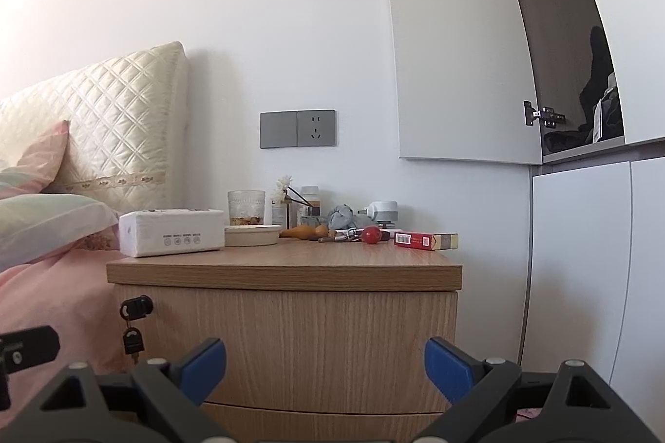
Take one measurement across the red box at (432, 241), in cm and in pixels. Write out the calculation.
Actual size ≈ 9.5 cm
Endpoints: (393, 241), (458, 242)
Size in the image = √((458 - 393)² + (242 - 241)²) = 65 px
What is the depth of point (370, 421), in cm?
36.9
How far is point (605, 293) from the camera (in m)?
0.472
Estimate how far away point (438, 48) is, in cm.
70.9
